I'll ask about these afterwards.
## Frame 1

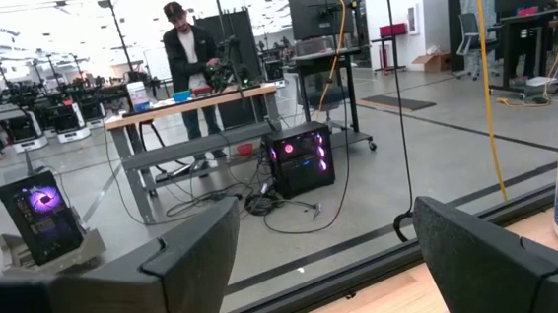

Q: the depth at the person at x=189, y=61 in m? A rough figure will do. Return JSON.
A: {"value_m": 2.2}
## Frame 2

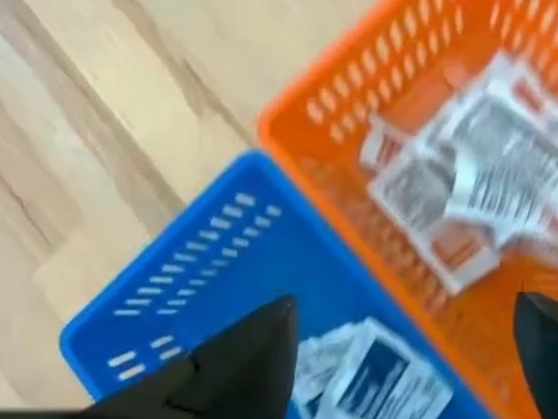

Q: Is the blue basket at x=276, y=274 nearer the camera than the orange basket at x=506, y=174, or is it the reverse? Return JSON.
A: {"value": "orange basket"}
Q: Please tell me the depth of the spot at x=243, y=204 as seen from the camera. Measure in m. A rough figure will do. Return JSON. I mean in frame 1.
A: {"value_m": 2.3}
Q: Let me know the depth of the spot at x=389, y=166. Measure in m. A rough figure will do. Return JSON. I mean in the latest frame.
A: {"value_m": 0.2}
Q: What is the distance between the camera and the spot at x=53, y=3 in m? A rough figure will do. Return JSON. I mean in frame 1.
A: {"value_m": 3.8}
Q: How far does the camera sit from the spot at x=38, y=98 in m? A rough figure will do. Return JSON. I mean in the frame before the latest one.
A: {"value_m": 4.0}
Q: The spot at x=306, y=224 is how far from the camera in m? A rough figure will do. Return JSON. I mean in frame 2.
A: {"value_m": 0.2}
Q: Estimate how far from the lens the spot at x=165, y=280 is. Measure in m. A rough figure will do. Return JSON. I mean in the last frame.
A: {"value_m": 0.2}
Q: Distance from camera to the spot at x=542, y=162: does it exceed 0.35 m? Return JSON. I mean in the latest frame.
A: {"value": false}
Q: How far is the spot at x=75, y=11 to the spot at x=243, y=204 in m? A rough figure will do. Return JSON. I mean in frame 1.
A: {"value_m": 3.4}
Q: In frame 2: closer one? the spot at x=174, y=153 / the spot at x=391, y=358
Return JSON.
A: {"value": "spot at x=391, y=358"}
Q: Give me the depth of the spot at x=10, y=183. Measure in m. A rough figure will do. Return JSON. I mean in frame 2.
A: {"value_m": 0.3}
